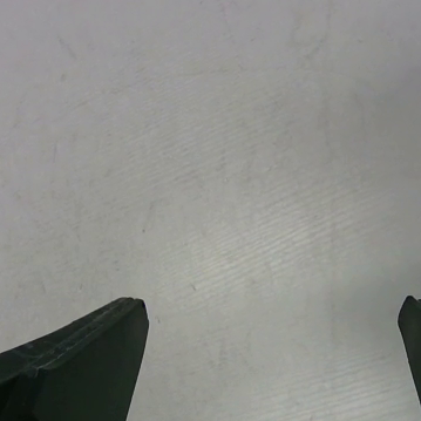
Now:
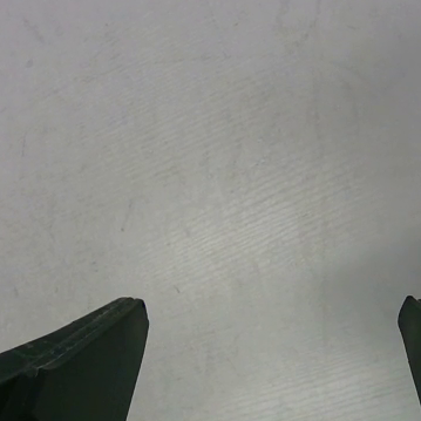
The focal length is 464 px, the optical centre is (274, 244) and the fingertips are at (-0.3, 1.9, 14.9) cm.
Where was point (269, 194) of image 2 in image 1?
[281, 197]
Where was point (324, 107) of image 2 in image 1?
[333, 115]
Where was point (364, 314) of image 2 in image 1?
[370, 313]
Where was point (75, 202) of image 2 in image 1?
[100, 204]
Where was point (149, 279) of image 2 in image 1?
[167, 277]
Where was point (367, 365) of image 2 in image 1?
[373, 361]
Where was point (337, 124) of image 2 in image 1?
[345, 131]
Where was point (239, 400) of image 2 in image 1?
[251, 394]
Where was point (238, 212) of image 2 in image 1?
[252, 214]
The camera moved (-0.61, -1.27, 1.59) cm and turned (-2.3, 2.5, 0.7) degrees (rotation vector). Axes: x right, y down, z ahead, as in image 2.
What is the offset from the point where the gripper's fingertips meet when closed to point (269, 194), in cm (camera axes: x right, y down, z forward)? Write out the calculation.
Match in image 1: (281, 197)
Lens distortion: small
Without the rotation = (281, 197) rotated by (2.3, -2.5, -0.7) degrees = (260, 178)
Parallax in y = 178 - 194 = -16 px
Pixels from centre = 178 - 244 = -66 px
Depth = (focal length · move down - pixels from centre · move ahead) / parallax = (464 · (-1.27) - (-66) · 1.59) / (-16) = (-589.28 - (-104.94)) / (-16) = -484.34 / (-16) = 30.3 cm
Right of the camera = (x - centre x) · depth / focal length = (269 - 274) · 30.3 / 464 = -0.3 cm
Down from the camera = (y - centre y) · depth / focal length = (194 - 244) · 30.3 / 464 = -3.3 cm
Offset = (right, down, depth) - fingertips = (-0.3, -3.3, 30.3) - (-0.3, 1.9, 14.9) = (0.0, -5.2, 15.4) cm
Would the fingertips close on that exact spot? no
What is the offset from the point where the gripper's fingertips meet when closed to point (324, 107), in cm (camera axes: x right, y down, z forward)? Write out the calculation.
Match in image 1: (333, 115)
Lens distortion: small, but there's too little parallax to triangulate reliably
Depth ≈ 29.0 cm
Right of the camera = (x - centre x) · depth / focal length = (324 - 274) · 29.0 / 464 = 3.1 cm
Down from the camera = (y - centre y) · depth / focal length = (107 - 244) · 29.0 / 464 = -8.6 cm
Offset = (right, down, depth) - fingertips = (3.1, -8.6, 29.0) - (-0.3, 1.9, 14.9) = (3.4, -10.5, 14.1) cm
Would the fingertips close on that exact spot? no
